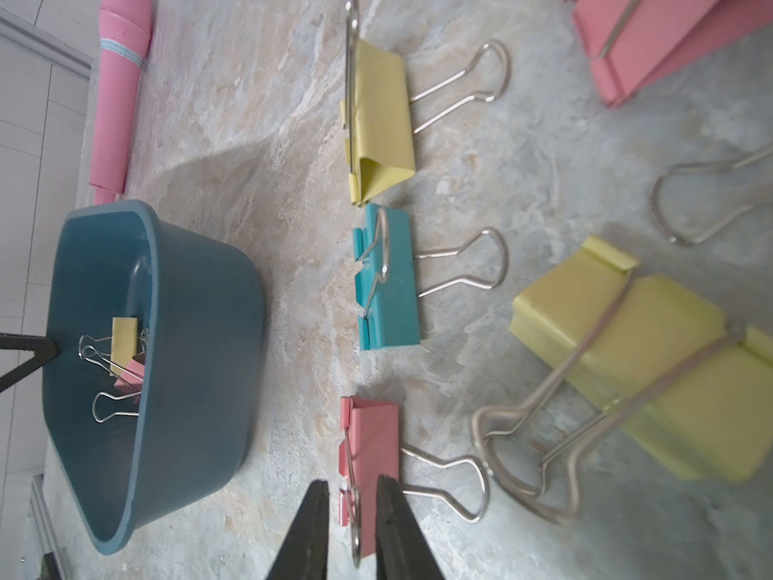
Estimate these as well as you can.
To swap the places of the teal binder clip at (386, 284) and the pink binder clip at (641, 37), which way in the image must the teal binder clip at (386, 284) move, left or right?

Right.

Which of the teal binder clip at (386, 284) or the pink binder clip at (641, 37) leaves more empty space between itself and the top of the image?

The teal binder clip.

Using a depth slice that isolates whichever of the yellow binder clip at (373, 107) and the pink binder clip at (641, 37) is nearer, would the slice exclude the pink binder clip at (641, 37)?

No.

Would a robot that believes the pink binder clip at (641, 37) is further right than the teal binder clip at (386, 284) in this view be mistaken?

No.

